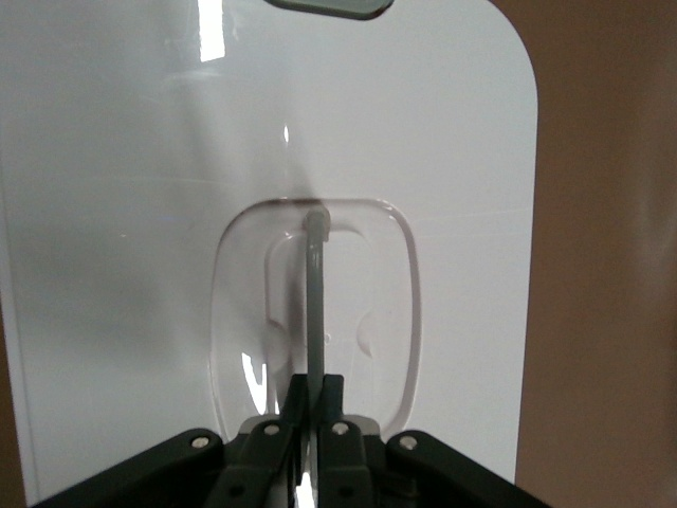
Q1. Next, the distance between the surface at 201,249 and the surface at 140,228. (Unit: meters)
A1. 0.027 meters

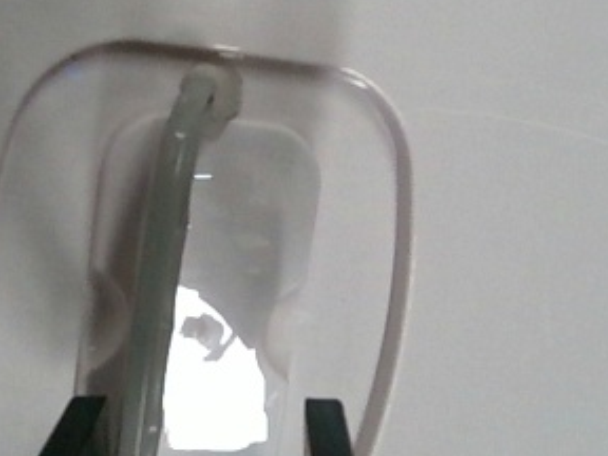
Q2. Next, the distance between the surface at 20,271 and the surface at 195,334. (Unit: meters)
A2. 0.042 meters

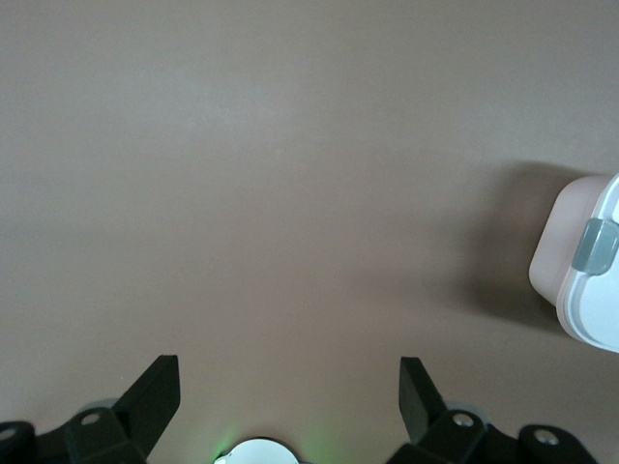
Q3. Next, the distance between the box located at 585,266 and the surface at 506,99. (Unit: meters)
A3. 0.266 meters

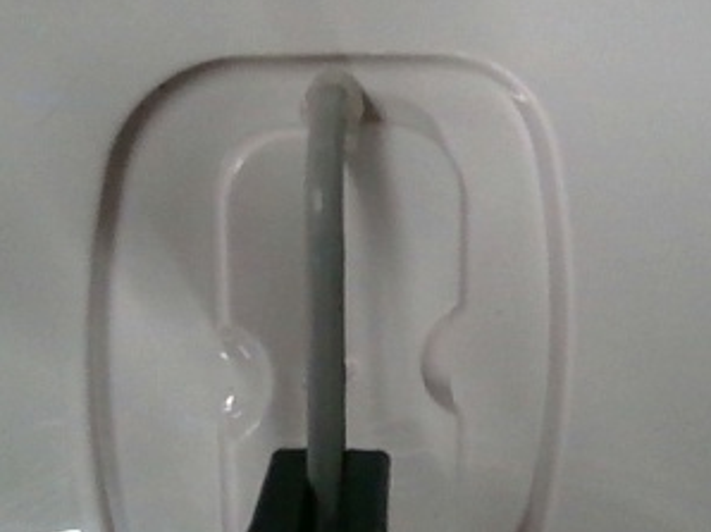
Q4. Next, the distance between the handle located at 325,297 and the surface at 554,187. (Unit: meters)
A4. 0.063 meters

